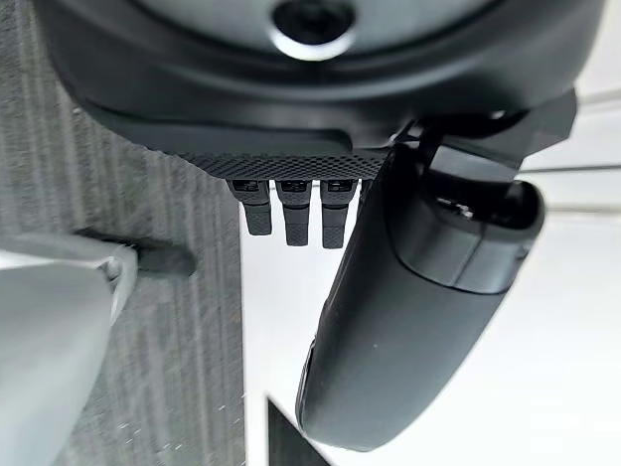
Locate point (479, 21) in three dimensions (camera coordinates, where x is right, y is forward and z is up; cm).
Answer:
(2.1, 3.8, 2.6)

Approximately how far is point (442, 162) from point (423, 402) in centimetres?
6.2

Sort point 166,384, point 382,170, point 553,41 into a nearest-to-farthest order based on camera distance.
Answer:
point 553,41 → point 382,170 → point 166,384

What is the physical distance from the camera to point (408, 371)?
0.07m

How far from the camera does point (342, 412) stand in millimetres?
87

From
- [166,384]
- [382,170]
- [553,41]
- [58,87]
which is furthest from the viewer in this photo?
[166,384]

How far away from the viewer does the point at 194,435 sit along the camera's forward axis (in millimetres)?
673

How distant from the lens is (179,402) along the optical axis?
2.109 ft

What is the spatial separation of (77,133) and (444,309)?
61.2 centimetres

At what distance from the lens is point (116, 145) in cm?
52.1

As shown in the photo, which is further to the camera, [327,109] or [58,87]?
[58,87]

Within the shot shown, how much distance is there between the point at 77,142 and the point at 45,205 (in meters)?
0.11

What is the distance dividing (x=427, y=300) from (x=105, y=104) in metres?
0.07

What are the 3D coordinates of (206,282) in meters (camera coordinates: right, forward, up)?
(-0.218, 0.636, -0.105)

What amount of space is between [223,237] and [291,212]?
50.0 cm

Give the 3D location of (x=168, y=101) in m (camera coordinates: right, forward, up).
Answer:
(-0.024, 0.053, 0.022)

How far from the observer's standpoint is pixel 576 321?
18.5cm

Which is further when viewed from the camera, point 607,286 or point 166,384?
point 166,384

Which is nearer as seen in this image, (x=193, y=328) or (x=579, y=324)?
(x=579, y=324)

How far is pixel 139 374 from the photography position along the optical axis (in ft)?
1.94

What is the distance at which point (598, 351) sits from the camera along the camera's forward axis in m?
0.18

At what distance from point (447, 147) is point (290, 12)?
0.103 ft

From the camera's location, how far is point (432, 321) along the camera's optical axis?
61 mm
